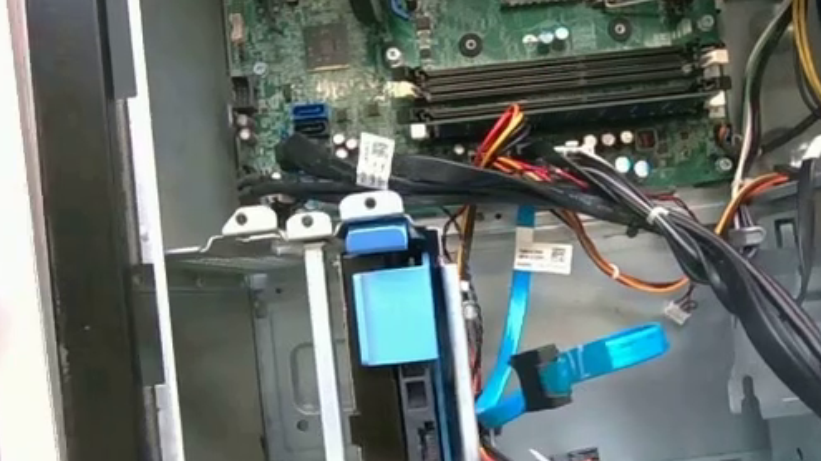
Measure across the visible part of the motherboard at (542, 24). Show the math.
Physical size: about 24.2 cm
Opposite edges: (228, 24), (717, 24)
Size in pixels = 717 - 228 = 489 px
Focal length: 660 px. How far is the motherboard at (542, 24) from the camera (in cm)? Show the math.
Distance from the camera = focal length * physical size / size in pixels = 660 * 24.2 / 489 = 32.7 cm
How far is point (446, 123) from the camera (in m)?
0.30
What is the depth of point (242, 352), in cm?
31.2
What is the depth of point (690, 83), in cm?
32.2
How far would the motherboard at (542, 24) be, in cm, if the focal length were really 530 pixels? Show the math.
Distance from the camera = focal length * physical size / size in pixels = 530 * 24.2 / 489 = 26.2 cm
